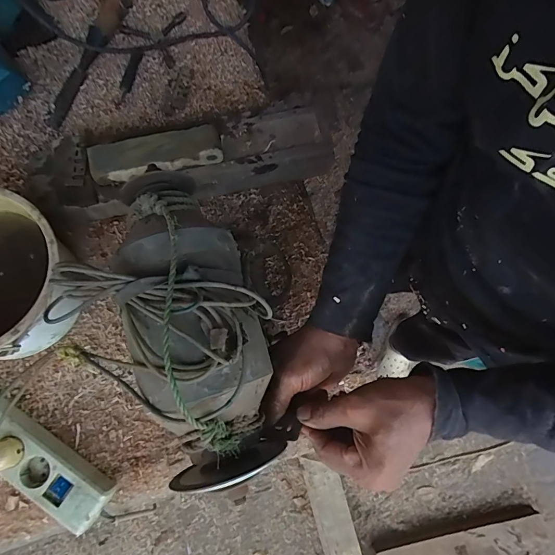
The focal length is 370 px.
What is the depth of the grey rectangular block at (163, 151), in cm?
54.4
